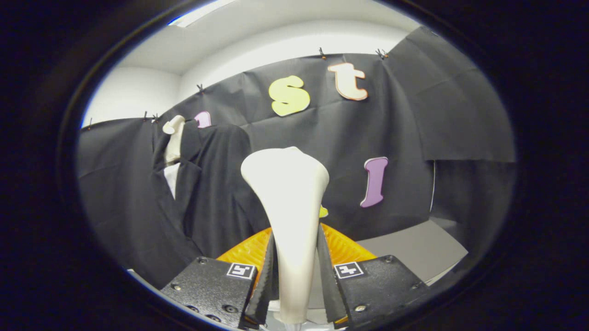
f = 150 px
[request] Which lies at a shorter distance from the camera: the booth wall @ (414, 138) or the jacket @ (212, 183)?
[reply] The jacket
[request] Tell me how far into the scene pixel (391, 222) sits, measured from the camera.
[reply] ~73.4 cm
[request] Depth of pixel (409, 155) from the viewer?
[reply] ~60.3 cm
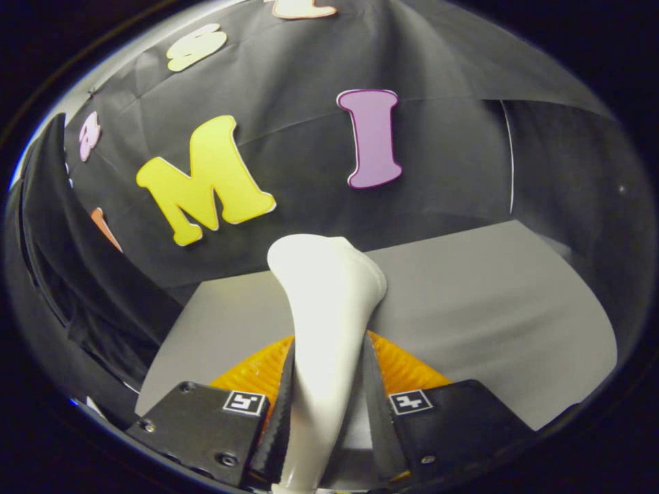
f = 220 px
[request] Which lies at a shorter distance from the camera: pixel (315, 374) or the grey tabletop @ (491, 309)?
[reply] Pixel (315, 374)
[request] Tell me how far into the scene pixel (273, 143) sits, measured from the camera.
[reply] ~46.5 cm
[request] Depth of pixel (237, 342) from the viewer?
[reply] ~20.4 cm
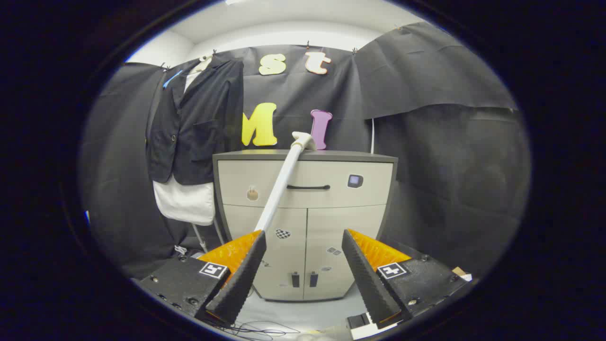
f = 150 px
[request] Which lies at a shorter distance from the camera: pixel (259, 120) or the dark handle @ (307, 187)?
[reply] The dark handle @ (307, 187)
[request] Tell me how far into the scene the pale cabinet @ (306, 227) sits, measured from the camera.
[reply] ~41.6 cm
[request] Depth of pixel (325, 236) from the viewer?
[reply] ~42.8 cm
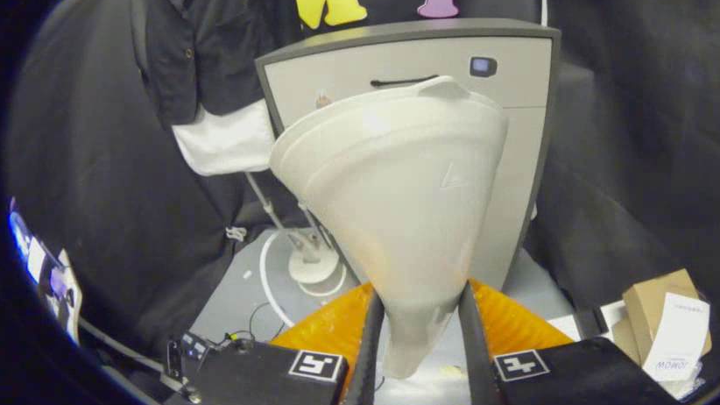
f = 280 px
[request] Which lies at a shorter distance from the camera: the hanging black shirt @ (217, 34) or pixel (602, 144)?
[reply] The hanging black shirt @ (217, 34)
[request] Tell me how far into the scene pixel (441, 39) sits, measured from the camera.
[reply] ~35.0 cm
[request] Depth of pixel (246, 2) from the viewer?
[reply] ~42.9 cm
